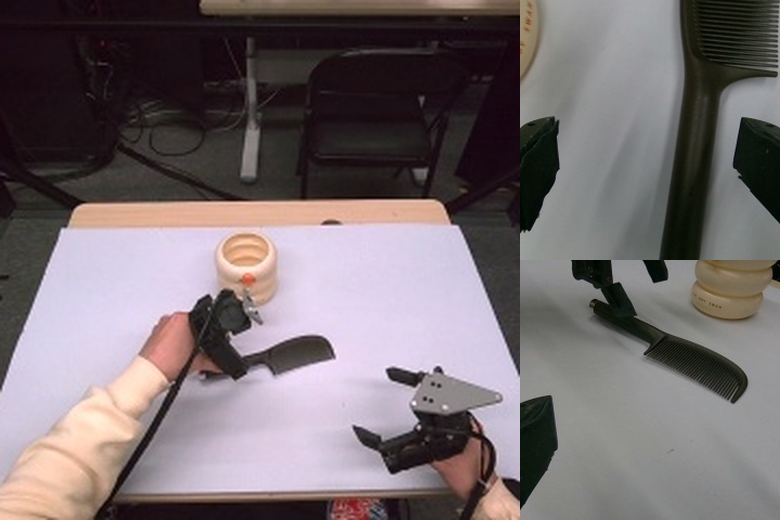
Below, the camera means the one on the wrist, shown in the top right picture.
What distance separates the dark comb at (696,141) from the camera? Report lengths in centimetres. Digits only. 12.1
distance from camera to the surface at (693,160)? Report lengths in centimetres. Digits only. 12.1
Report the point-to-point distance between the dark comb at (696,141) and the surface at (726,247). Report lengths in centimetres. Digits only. 5.8
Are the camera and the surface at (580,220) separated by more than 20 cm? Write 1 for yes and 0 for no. 0
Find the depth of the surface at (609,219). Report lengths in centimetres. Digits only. 13.3
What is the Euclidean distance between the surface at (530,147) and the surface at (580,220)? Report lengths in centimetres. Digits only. 7.6
